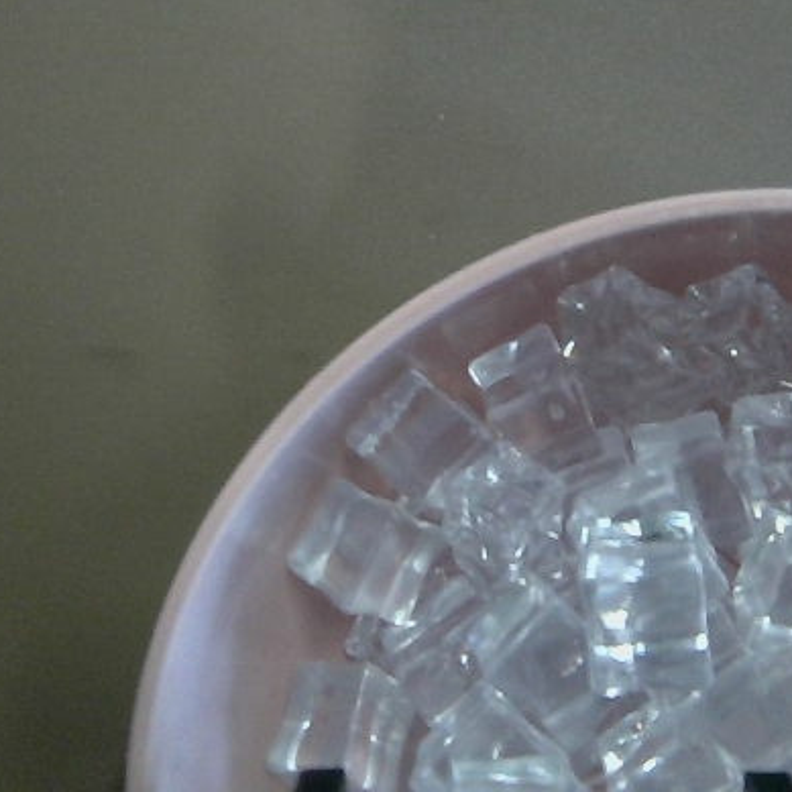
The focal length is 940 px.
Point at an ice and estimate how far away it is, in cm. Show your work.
Pixel: (349, 715)
Edge pixels: (287, 712), (406, 738)
Apparent size = sqrt((406 - 287)**2 + (738 - 712)**2) = 122 px
True size ~ 2.7 cm
Distance = focal length * true size / apparent size = 940 * 2.7 / 122 = 20.8 cm
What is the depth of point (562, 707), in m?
0.182
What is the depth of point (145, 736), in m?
0.149
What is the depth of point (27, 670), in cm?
24.7
